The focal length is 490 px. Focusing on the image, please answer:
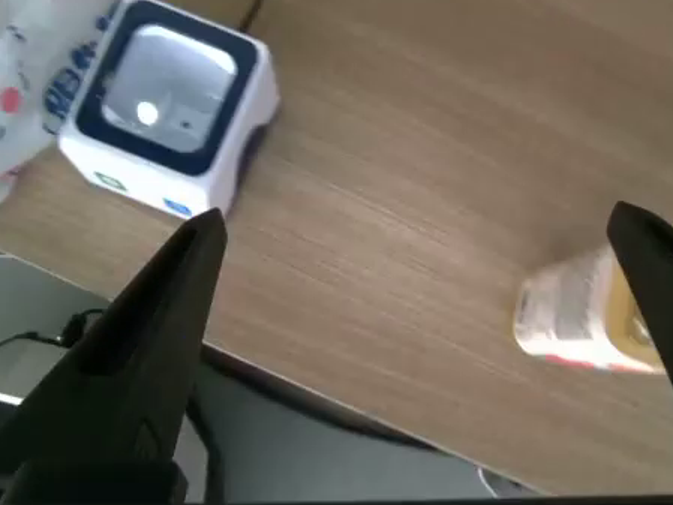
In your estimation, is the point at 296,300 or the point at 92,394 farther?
the point at 296,300

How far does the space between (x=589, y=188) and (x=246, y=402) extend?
86.0 cm

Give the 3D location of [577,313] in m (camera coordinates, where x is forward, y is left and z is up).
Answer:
(0.250, -0.129, -0.033)

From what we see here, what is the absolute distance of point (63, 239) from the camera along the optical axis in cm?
35.0

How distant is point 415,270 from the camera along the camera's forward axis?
0.35m

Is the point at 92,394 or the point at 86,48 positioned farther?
the point at 86,48

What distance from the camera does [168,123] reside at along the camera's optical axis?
1.029 ft

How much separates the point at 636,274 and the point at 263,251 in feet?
0.89

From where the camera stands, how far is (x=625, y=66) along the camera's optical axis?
398 millimetres

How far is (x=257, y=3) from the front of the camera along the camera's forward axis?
15.38 inches

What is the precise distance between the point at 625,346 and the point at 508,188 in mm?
174

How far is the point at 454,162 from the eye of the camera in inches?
14.64

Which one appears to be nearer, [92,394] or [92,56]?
[92,394]

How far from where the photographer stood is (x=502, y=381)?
34.3 cm

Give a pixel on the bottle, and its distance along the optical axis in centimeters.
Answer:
[595,316], 23.3 centimeters

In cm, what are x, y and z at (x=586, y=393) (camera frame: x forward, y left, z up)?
(34.6, -18.5, -10.4)

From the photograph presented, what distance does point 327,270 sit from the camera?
0.35 m

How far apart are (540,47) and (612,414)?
30.0cm
